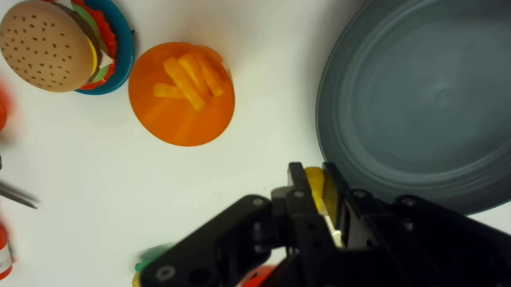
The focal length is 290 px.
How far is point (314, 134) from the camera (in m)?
0.314
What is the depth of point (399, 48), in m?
0.267
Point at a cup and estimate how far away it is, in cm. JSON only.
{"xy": [159, 123], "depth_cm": 23.7}
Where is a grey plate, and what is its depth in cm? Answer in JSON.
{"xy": [415, 95], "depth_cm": 28.8}
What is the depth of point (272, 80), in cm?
28.8
